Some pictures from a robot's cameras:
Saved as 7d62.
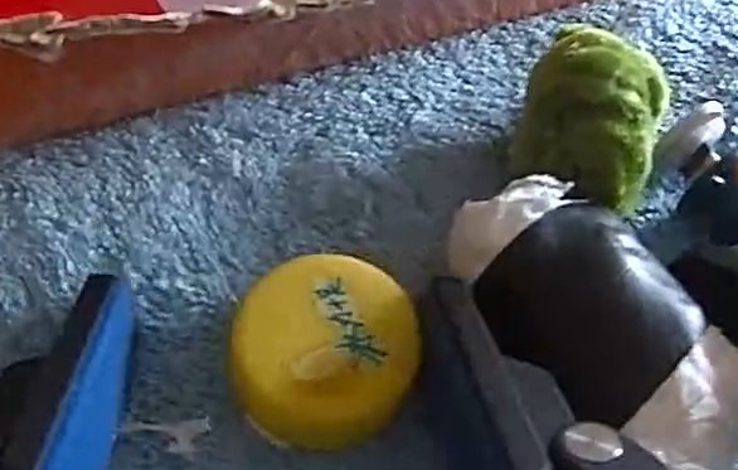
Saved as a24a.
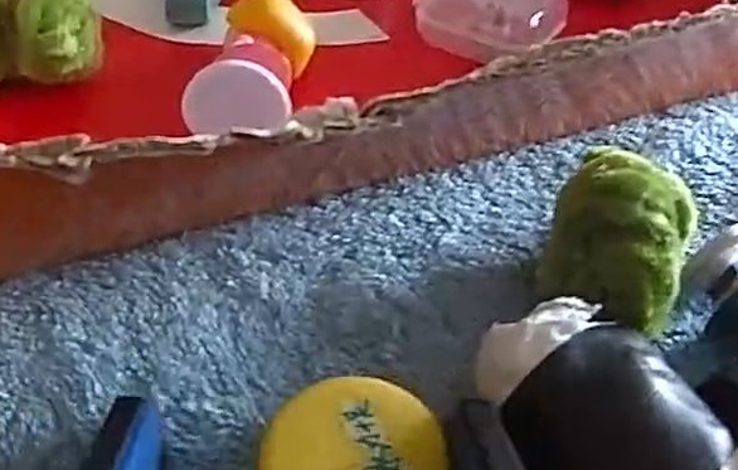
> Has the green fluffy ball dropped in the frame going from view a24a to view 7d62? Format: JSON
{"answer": "no"}
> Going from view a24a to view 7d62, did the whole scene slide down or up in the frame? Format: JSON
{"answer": "up"}
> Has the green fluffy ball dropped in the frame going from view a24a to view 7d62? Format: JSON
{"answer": "no"}
